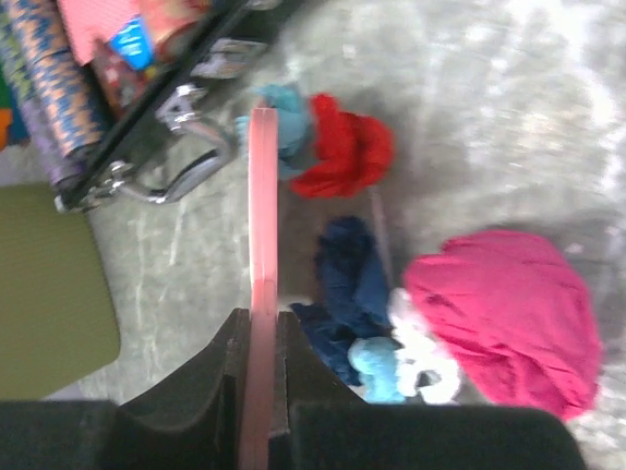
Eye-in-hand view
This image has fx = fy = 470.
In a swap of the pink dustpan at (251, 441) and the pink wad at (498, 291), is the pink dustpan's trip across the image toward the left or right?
right
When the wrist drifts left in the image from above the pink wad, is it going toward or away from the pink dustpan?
toward
